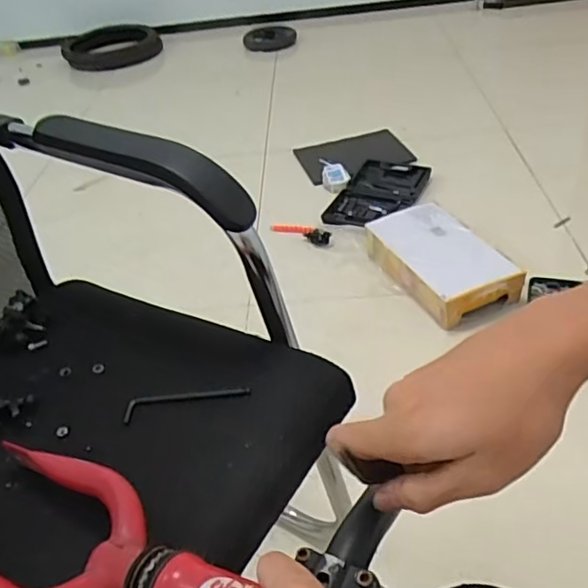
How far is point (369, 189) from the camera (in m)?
1.65
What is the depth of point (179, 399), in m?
0.57
